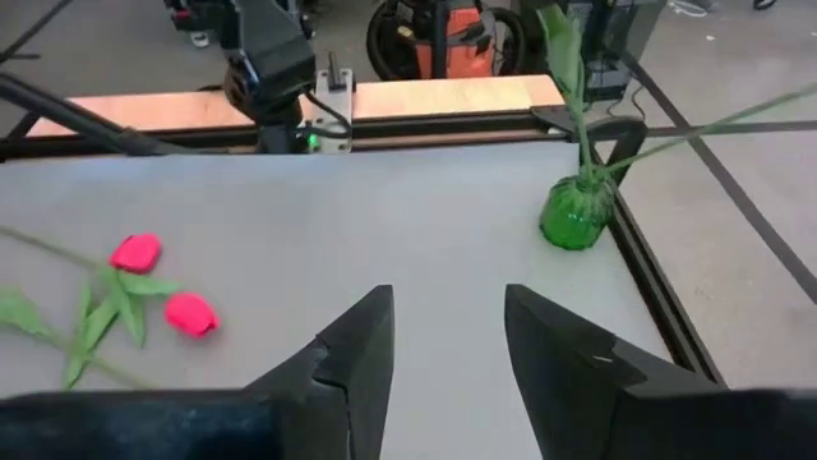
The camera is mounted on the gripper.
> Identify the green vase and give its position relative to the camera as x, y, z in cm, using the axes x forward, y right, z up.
[40.3, 16.4, 2.0]
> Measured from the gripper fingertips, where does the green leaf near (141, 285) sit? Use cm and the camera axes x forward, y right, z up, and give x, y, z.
[26.2, -25.5, -3.0]
